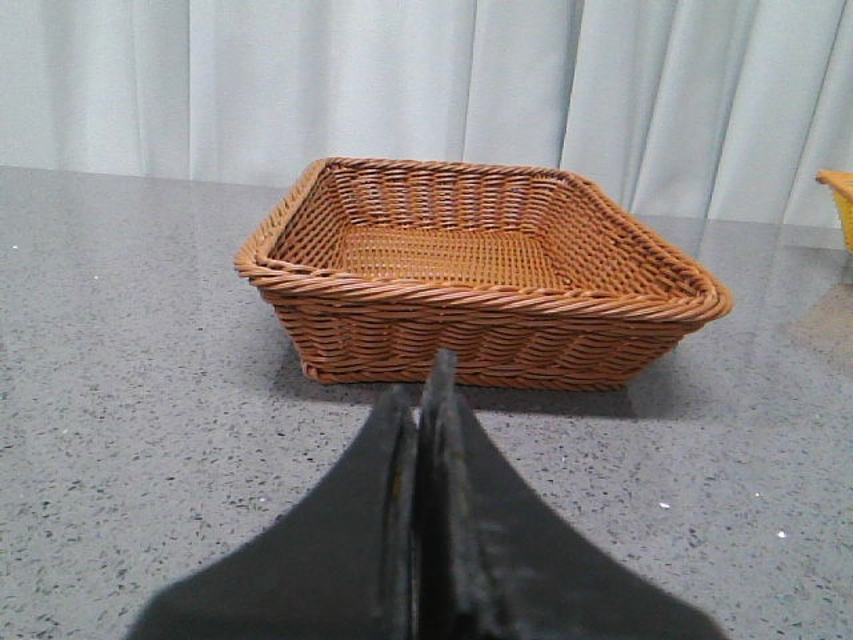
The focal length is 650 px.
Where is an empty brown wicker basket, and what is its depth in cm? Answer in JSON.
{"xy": [480, 304], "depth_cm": 28.9}
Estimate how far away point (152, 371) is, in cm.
34.1
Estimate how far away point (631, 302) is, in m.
0.299
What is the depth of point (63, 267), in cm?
48.2
